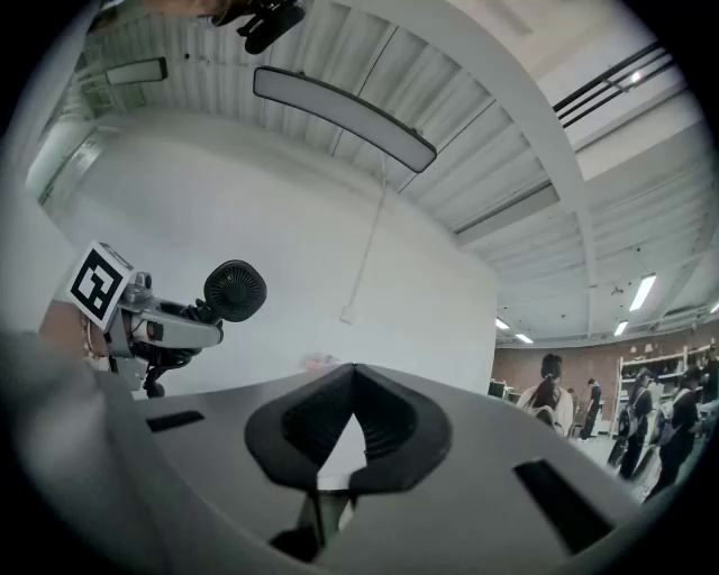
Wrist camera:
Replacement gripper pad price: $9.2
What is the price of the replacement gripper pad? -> $9.2
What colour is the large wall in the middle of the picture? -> White
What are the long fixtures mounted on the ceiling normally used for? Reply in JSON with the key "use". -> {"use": "lighting the room"}
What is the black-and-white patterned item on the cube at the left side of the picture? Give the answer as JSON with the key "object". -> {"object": "fiducial marker"}
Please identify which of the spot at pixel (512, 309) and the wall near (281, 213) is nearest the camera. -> The wall near (281, 213) is closer to the camera.
